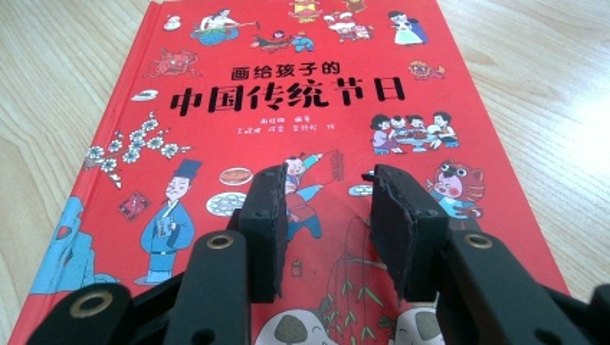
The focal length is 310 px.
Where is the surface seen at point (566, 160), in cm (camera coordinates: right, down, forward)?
(11.3, -0.5, 13.4)

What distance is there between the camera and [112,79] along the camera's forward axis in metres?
0.177

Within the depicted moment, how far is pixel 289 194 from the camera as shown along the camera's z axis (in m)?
0.120

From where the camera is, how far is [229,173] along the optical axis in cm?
12.7

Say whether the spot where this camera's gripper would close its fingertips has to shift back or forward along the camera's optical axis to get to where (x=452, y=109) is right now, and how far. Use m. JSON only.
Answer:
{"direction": "forward", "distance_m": 0.026}

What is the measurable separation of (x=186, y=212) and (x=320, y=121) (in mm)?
67

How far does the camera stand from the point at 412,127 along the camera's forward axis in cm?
13.4

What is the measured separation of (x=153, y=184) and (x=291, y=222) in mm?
59

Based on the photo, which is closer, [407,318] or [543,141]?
[407,318]

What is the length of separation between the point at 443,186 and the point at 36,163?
18.4 centimetres

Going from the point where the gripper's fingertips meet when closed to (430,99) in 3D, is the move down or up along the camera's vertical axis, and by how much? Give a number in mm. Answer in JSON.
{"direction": "up", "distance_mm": 39}

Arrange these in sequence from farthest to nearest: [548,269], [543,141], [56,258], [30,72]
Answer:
[30,72] → [543,141] → [56,258] → [548,269]

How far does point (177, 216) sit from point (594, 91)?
0.663 feet

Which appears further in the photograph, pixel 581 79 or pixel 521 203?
pixel 581 79

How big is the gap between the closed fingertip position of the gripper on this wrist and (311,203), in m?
0.009

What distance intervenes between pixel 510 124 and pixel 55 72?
0.249 m

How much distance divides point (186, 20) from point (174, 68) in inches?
1.65

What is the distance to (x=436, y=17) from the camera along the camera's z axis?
0.567ft

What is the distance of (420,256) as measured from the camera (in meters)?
0.070

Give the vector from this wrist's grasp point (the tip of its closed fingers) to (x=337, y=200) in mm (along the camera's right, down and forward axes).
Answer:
(4, 4, 5)

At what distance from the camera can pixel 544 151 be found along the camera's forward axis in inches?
5.38

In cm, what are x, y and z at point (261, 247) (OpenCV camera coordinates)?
(-0.9, 1.6, 6.8)

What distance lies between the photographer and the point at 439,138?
0.130 meters

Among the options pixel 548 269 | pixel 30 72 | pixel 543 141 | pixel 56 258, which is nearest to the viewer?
pixel 548 269

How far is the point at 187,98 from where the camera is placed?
0.494 ft

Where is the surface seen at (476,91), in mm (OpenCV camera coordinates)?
(79, -37, 143)
